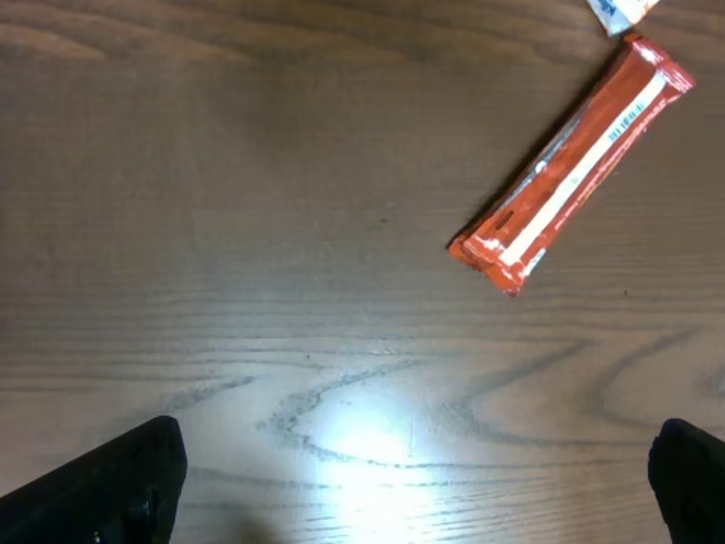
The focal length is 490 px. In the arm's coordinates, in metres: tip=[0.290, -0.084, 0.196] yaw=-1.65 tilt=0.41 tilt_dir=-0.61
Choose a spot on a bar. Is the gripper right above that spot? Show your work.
Bar: pixel (570, 166)
Going straight down, the gripper lands at: (339, 293)
Gap right in the image ≈ 0.136 m
Gap up in the image ≈ 0.077 m
Image right, in the arm's axes = (cos(yaw), sin(yaw)) = (cos(-1.65), sin(-1.65)) = (-0.079, -0.997)
Image up, in the arm's axes = (-sin(yaw), cos(yaw)) = (0.997, -0.079)
Move = gap right · image right + gap up · image up = 0.136 · (-0.079, -0.997) + 0.077 · (0.997, -0.079) = (0.066, -0.142) m
New position = tip + move = (0.290, -0.084) + (0.066, -0.142) = (0.356, -0.226) m
Distance to move = √(0.066² + (-0.142)²) = 0.157 m
Lined up (within 0.02 m)? 0.157 ≥ 0.02, so no
